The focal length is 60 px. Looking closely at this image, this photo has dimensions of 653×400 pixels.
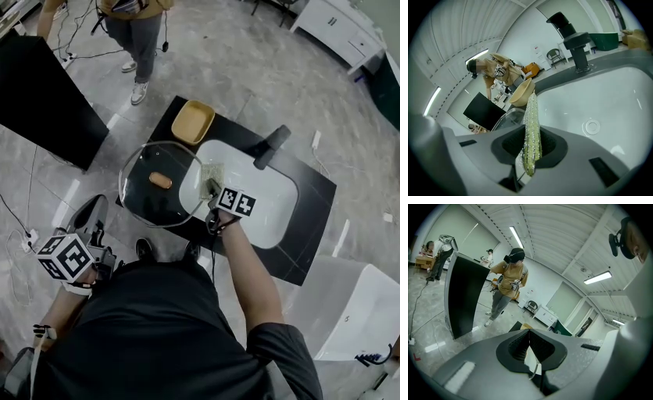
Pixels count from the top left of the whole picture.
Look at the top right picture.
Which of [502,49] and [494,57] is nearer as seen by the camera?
[494,57]

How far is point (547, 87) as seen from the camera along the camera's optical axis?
24.5 centimetres

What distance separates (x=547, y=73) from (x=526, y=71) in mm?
1301

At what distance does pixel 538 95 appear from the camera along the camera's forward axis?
0.258 m

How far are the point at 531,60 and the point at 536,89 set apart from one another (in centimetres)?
320.1

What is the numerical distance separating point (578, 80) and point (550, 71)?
2552 mm

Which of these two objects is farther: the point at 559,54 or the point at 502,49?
the point at 502,49

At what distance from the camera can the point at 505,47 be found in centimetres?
261.7

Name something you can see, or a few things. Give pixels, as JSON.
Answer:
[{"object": "yellow dish", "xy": [522, 94]}]

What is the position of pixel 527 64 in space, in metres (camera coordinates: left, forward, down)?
(0.186, 3.143, -1.854)

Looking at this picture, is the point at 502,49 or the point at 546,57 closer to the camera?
the point at 546,57

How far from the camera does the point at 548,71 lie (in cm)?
253.7

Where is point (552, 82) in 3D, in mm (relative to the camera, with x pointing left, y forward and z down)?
(-98, 246, -64)

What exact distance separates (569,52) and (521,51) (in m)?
2.360

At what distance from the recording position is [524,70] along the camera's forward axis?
10.557 feet

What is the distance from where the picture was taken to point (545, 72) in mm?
2571

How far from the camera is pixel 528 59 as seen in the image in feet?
9.297

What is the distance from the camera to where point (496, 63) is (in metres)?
0.745
